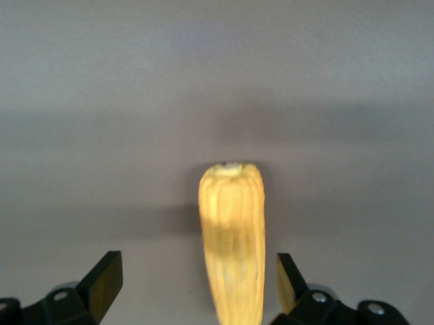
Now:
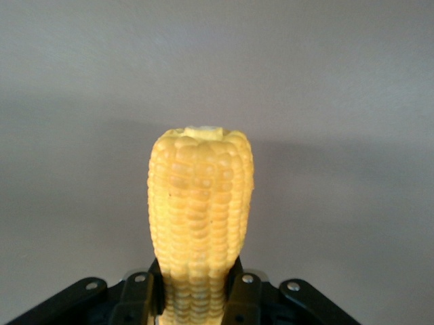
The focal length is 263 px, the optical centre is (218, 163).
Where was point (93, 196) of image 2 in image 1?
[107, 231]
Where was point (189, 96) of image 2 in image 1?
[186, 116]
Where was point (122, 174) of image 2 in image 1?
[131, 205]
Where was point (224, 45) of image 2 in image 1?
[213, 56]
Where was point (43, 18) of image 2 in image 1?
[22, 62]
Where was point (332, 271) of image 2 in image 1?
[362, 266]
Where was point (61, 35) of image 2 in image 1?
[43, 76]
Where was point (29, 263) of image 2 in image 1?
hidden
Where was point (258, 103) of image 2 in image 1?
[258, 111]
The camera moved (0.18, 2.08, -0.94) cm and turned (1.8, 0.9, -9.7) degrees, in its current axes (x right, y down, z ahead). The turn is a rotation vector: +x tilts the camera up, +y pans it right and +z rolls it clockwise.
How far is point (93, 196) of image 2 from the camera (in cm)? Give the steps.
Same point in image 1: (107, 231)
Lens distortion: small
Without the rotation = (107, 231) rotated by (-1.8, -0.9, 9.7) degrees = (91, 220)
Shift in y = 220 − 196 = 24 px
Pixels from centre = 220 − 163 = 57 px
Depth = (focal length × move down − pixels from centre × move ahead) ÷ shift = (263 × 2.08 − 57 × (-0.94)) ÷ 24 = (547.04 − (-53.58)) ÷ 24 = 600.62 ÷ 24 = 25.0 cm
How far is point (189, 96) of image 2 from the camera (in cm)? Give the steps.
Same point in image 1: (186, 116)
Lens distortion: small
Without the rotation = (186, 116) rotated by (-1.8, -0.9, 9.7) degrees = (190, 119)
Shift in y = 119 − 96 = 23 px
Pixels from centre = 119 − 163 = -44 px
Depth = (focal length × move down − pixels from centre × move ahead) ÷ shift = (263 × 2.08 − (-44) × (-0.94)) ÷ 23 = (547.04 − 41.36) ÷ 23 = 505.68 ÷ 23 = 22.0 cm
